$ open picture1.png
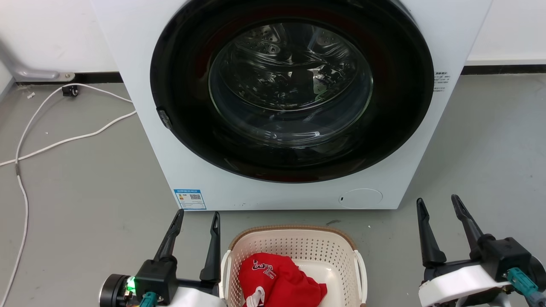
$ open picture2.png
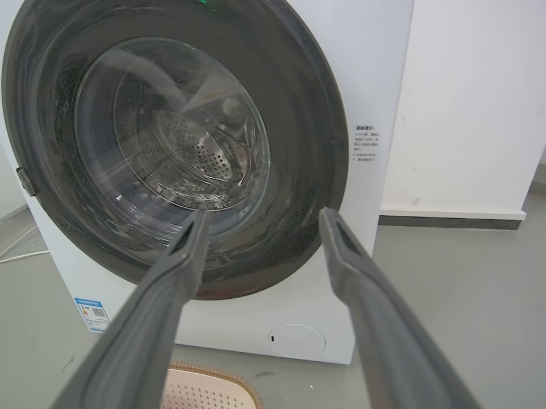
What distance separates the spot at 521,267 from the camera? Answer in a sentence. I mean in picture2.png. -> In camera coordinates, the spot at 521,267 has a depth of 85.1cm.
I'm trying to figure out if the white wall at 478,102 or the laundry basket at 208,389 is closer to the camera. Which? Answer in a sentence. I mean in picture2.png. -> Between the laundry basket at 208,389 and the white wall at 478,102, the nearer to the camera turns out to be the laundry basket.
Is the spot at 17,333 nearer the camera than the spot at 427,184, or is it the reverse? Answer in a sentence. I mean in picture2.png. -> Of the two, the spot at 17,333 and the spot at 427,184, the one nearest the camera is the spot at 17,333.
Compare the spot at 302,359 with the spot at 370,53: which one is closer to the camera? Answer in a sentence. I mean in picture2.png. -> Between the spot at 370,53 and the spot at 302,359, the nearer to the camera turns out to be the spot at 370,53.
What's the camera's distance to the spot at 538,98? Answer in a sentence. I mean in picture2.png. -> The scene depth at the spot at 538,98 is 80.3cm.
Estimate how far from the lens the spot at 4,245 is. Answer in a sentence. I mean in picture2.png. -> The image puts the spot at 4,245 at a depth of 105.6cm.
